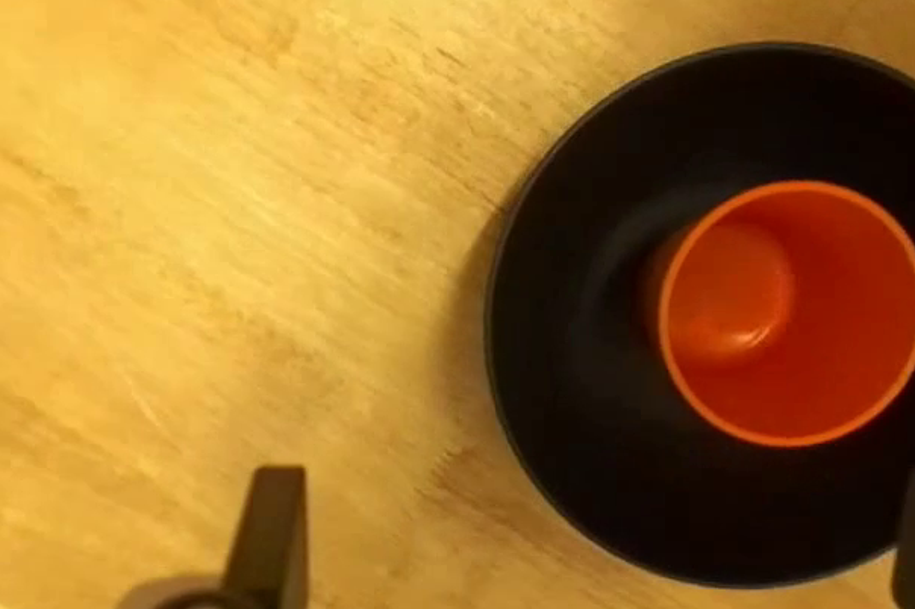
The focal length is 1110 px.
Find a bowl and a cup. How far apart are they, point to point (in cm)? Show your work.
Bowl: at (596, 444), depth ≈ 39.5 cm
Cup: at (794, 314), depth ≈ 39.8 cm
Difference across the image ≈ 8.5 cm
Depth difference = 39.8 − 39.5 = 0.3 cm
Distance = √(difference across the image² + depth difference²) = √(8.5² + 0.3²) = 8.5 cm
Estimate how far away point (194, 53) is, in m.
0.394
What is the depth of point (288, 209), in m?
0.404
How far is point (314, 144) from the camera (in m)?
0.399
